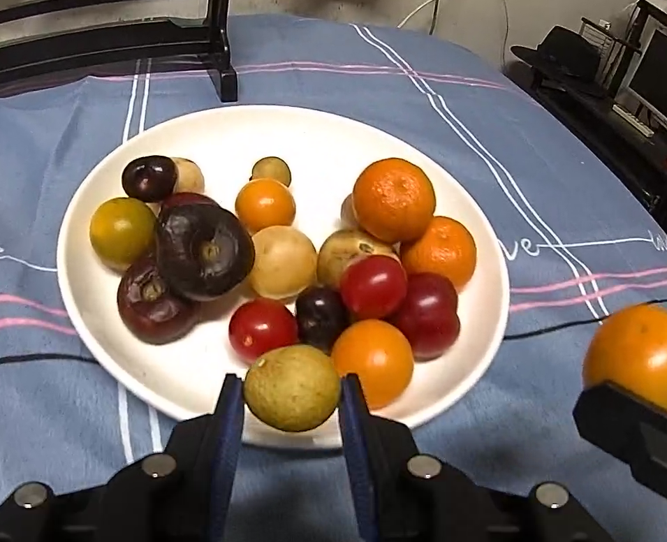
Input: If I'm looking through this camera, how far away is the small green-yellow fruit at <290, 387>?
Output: 10.9 centimetres
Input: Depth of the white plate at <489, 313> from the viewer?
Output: 22.3 centimetres
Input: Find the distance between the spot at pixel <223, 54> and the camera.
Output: 37.8 centimetres
